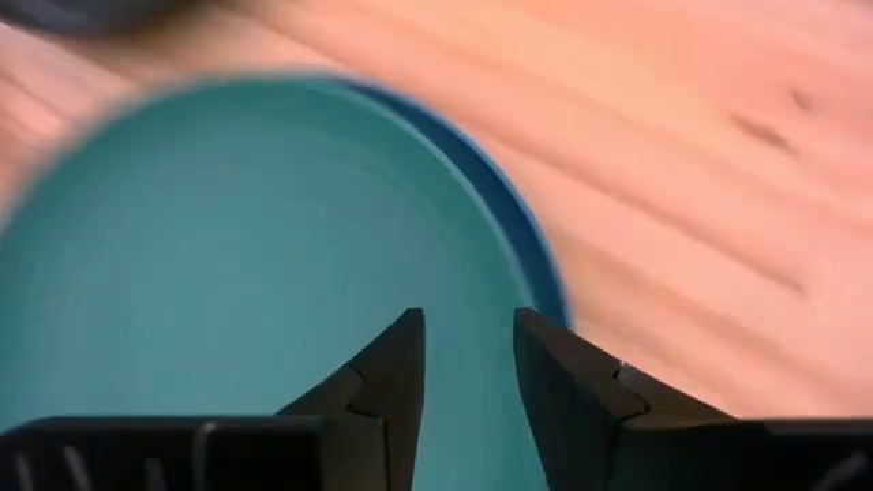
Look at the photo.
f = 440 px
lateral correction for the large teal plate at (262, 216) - Left
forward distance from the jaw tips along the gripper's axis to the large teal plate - 11.3 centimeters
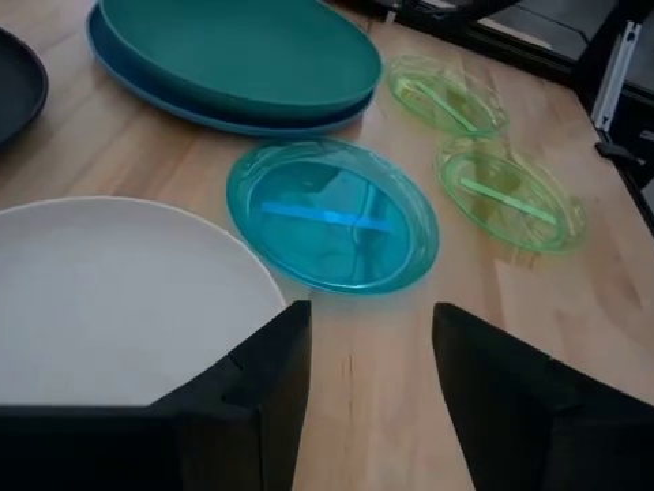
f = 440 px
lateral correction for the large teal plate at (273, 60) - Left
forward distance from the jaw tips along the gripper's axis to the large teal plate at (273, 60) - 38.6 centimeters
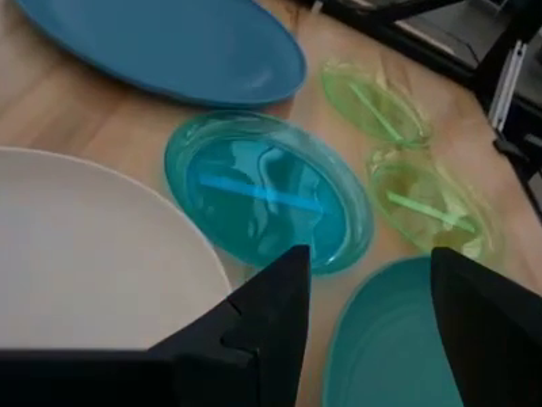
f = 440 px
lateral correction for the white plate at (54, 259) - Left
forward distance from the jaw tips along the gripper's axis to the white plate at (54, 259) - 8.6 centimeters
